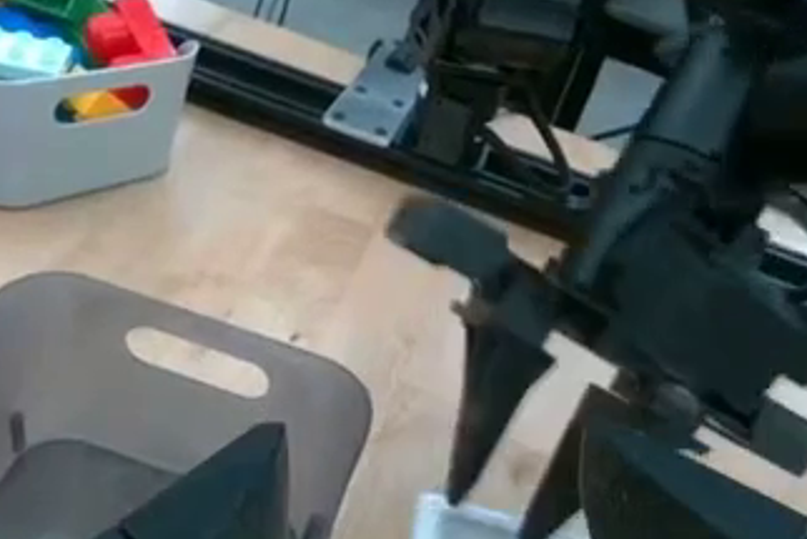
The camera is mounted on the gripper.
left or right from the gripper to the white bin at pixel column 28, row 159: left
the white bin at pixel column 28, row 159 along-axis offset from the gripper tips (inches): 13.0
